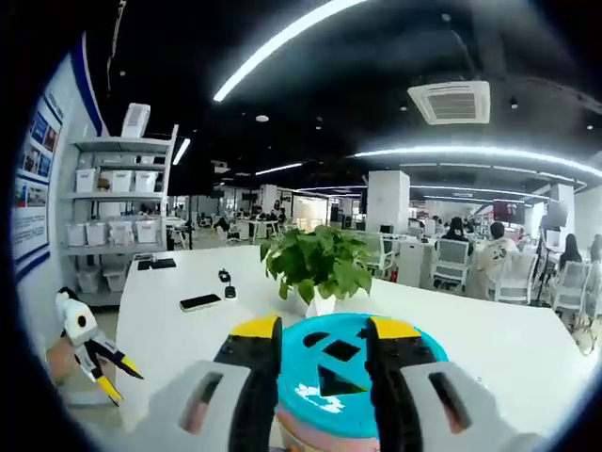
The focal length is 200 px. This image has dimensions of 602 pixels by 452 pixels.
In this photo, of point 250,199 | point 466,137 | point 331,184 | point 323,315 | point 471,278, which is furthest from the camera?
point 250,199

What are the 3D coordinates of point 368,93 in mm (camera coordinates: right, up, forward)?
(648, 1748, 2031)

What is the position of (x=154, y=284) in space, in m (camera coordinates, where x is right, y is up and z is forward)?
(-0.751, -0.250, 0.657)

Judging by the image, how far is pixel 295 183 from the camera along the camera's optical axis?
219.86 inches

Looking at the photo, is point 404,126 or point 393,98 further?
point 404,126

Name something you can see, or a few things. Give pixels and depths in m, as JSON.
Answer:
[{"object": "plant", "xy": [321, 268], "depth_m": 0.551}, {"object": "phone", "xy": [201, 301], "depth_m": 0.604}]

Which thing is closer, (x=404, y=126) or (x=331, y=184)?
(x=404, y=126)

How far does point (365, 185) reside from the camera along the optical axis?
5162mm

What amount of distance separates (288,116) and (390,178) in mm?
3012

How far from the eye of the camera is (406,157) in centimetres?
414.7

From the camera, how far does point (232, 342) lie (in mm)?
68

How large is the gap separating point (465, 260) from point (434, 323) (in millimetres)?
2009

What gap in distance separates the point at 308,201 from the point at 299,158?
1.261 m

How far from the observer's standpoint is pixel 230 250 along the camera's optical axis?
1590 millimetres

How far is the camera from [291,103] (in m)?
2.442

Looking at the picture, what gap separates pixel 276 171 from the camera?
17.683 ft

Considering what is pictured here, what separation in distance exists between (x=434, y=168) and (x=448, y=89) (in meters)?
3.567

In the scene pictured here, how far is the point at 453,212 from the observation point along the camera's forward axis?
4.697 metres
